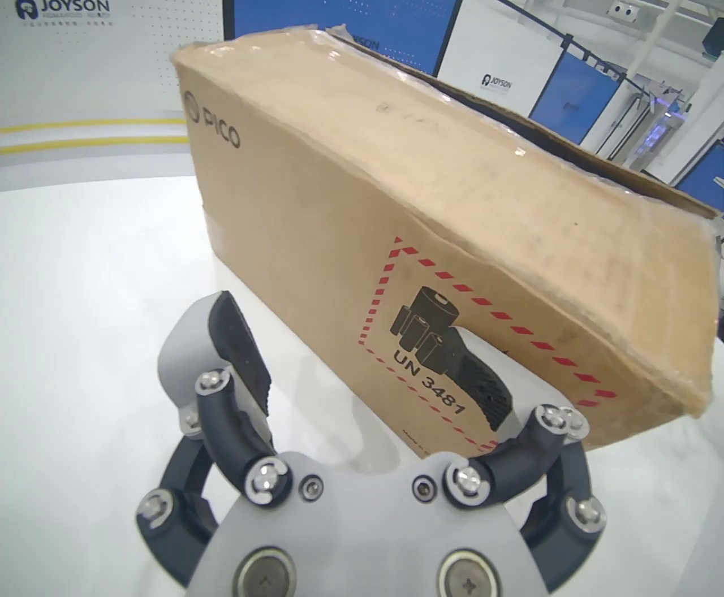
[request] Find the real distance, not the image one, between pixel column 221, row 38 and pixel column 261, row 18. Use a full sentence.
[reply] Measured in 3D, the distance from pixel column 221, row 38 to pixel column 261, row 18 is 24.8 centimetres.
[request] Give me the depth of pixel column 216, row 94. Use a full sentence.
[reply] The camera is separated from pixel column 216, row 94 by 13.8 centimetres.
[request] Judging from the image, how far is pixel column 216, row 94 from pixel column 89, row 390? Use a full sentence.
[reply] Pixel column 216, row 94 and pixel column 89, row 390 sit about 20.9 centimetres from each other.
[request] Estimate the camera's range to pixel column 470, row 229. Use a full sentence.
[reply] From where the picture was taken, pixel column 470, row 229 is about 9.5 centimetres away.
[request] Straight-line distance, pixel column 470, row 229 to pixel column 169, row 161? Use a full sentence.
[reply] The real-world distance between pixel column 470, row 229 and pixel column 169, row 161 is approximately 191.3 centimetres.
[request] Work out how far pixel column 261, row 18 is from the camera's viewpoint. Use a full sentence.
[reply] Seen from the camera, pixel column 261, row 18 lies at a depth of 140.3 centimetres.
[request] How far from the camera would you say pixel column 221, row 38 is? Use a full sentence.
[reply] In camera coordinates, pixel column 221, row 38 has a depth of 140.0 centimetres.
[request] From where the camera sits, does pixel column 467, row 171 lie nearer than pixel column 89, row 390? Answer yes or no.
[reply] Yes
